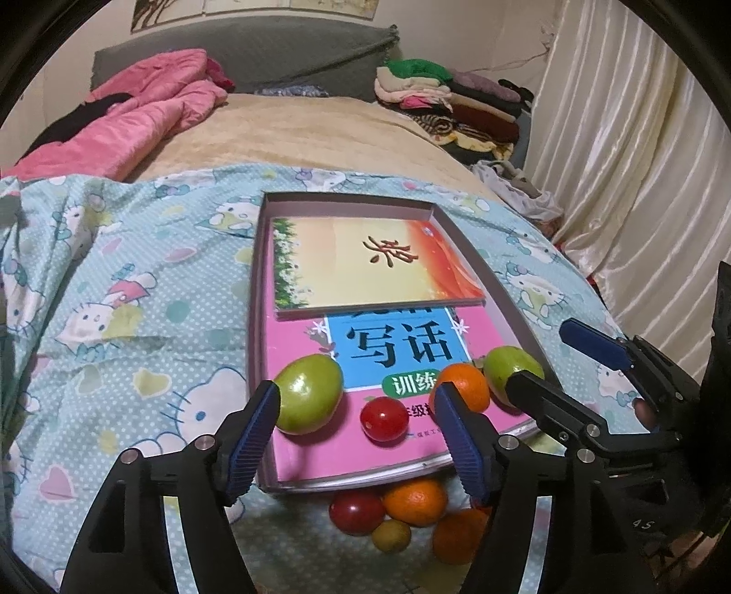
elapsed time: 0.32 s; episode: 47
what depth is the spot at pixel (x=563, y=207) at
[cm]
Estimated at 119.6 centimetres.
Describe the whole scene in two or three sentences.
A shallow tray holding books and several round green, red and orange items sits on a bed covered with a blue cartoon-cat print. More small round items lie in front of the tray, between dark gripper fingers. Behind are a pink blanket, a stack of folded clothes or fabrics and a pale curtain.
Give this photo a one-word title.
Sorting
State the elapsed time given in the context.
The elapsed time is 0.32 s.
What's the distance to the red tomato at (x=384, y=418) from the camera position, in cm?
The red tomato at (x=384, y=418) sits about 15.4 centimetres away.
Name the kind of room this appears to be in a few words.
A bedroom
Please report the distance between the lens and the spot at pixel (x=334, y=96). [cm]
Close to 140.1 centimetres.
